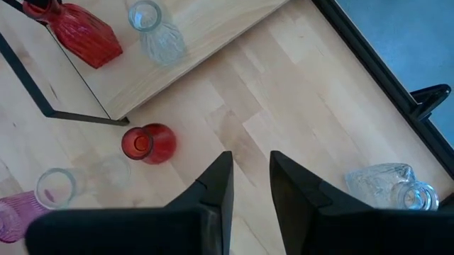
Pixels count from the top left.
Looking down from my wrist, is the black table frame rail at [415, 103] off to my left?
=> Nope
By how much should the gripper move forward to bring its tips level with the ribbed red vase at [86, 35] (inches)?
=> Looks like 9.0 inches.
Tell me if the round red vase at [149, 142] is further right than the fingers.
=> Nope
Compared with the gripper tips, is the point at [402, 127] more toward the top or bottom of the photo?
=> The point at [402, 127] is closer to the top edge than the gripper tips.
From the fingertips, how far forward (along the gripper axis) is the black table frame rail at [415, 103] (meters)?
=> 0.287 meters ahead.
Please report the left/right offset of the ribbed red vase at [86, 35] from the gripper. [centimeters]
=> Approximately 19.6 centimeters left.
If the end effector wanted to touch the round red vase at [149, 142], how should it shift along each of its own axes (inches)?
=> Using the gripper's own axes, the move from the fingertips to the round red vase at [149, 142] is 4.5 inches left, 2.7 inches down and 7.2 inches forward.
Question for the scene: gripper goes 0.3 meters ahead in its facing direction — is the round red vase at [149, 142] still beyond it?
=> Nope
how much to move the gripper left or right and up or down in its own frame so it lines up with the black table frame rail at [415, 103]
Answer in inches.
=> The gripper should go 12.4 inches right and 1.7 inches down.
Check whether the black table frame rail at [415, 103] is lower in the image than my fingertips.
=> Nope.
